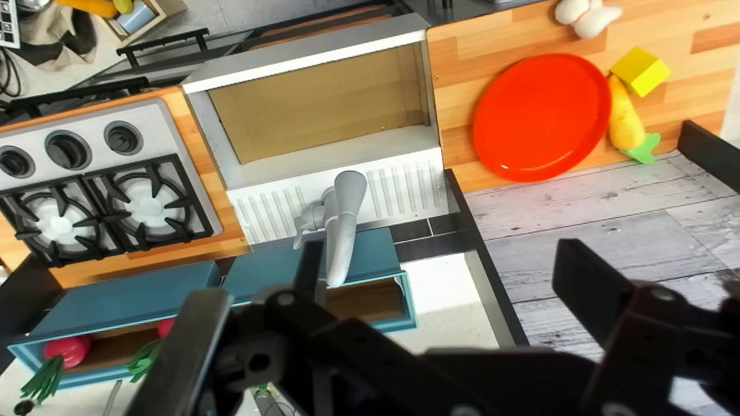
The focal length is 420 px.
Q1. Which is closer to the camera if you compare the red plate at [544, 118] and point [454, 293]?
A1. The red plate at [544, 118] sits closer.

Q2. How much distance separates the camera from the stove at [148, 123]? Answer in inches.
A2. Close to 24.2 in.

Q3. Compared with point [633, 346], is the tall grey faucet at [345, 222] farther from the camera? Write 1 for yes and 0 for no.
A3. 1

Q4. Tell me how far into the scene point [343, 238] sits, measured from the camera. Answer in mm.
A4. Around 568 mm.

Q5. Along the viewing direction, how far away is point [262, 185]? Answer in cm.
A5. Maybe 65.8 cm.

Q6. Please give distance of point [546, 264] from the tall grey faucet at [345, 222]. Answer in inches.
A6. It's about 10.8 in.

